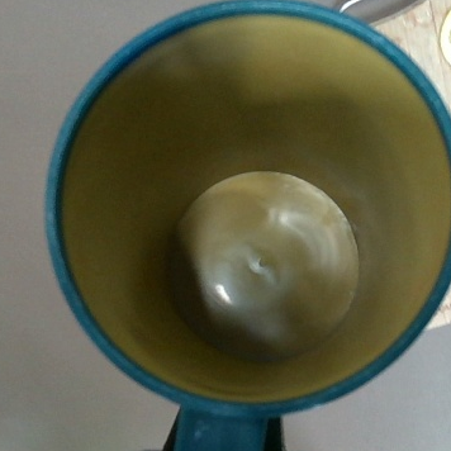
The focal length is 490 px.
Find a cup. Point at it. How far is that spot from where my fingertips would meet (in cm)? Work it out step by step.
Where the fingertips would meet: at (230, 450), depth ~ 16.4 cm
Cup: at (259, 203), depth ~ 19.0 cm
Ahead = object depth - fingertip depth = 19.0 - 16.4 = 2.6 cm
Right of the fingertips ~ 0.9 cm
Down from the fingertips ~ -8.6 cm
Distance = sqrt(ahead**2 + right**2 + down**2) = sqrt(2.6**2 + 0.9**2 + (-8.6)**2) = 9.0 cm
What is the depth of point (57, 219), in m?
0.106
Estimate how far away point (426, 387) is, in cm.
61.9
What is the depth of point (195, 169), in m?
0.167
